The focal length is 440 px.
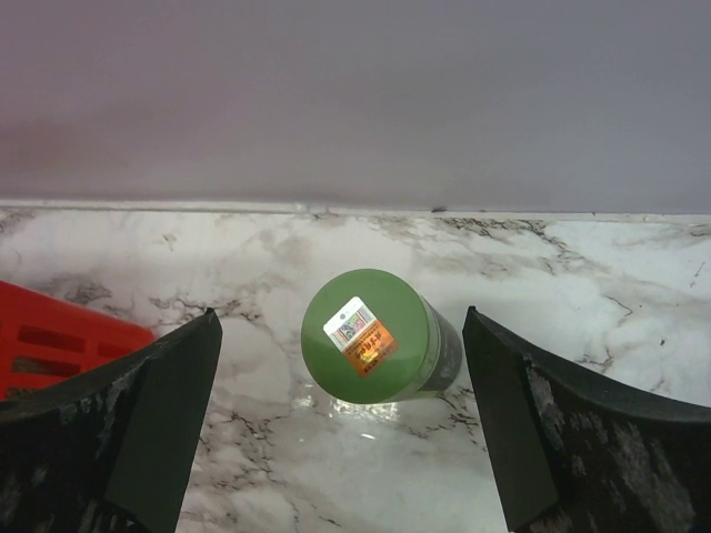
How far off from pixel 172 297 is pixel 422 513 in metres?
0.227

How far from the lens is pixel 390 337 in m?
0.153

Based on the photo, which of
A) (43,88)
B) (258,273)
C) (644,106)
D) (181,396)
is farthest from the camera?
(258,273)

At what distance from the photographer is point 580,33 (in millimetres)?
126

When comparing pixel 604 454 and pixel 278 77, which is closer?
pixel 604 454

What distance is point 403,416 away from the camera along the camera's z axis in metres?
0.249

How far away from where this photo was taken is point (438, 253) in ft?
0.875

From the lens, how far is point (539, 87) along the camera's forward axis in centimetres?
15.2

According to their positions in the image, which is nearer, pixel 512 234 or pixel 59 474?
pixel 59 474

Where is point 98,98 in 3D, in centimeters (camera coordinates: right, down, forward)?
(-12.8, -8.4, 21.2)

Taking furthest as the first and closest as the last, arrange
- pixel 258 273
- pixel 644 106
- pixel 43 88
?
pixel 258 273 > pixel 43 88 > pixel 644 106

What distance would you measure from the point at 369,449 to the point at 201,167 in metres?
0.203

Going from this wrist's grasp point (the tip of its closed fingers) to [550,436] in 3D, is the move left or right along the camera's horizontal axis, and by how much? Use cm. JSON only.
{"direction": "right", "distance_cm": 4.3}

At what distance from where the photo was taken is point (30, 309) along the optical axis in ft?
0.712

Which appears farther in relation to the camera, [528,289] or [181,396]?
[528,289]

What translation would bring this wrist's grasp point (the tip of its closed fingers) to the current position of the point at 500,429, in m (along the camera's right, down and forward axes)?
(0.043, 0.022, -0.036)

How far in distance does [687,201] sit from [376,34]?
7.17 inches

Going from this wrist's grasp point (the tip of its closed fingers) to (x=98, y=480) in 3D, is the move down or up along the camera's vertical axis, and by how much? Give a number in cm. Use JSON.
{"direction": "down", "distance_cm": 2.0}

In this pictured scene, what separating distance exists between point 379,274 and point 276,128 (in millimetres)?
101

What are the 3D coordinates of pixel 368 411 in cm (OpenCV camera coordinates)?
(0.6, 8.4, 25.7)

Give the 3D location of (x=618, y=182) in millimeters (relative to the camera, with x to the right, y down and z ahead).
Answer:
(126, -42, 210)

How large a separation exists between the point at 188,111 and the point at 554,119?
166mm

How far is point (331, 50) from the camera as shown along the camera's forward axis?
0.151 metres

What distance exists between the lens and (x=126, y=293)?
0.343 meters

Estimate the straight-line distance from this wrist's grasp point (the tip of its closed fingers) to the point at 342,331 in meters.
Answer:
0.011

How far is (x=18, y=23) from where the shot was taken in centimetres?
16.5

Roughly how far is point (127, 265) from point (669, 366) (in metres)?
0.371
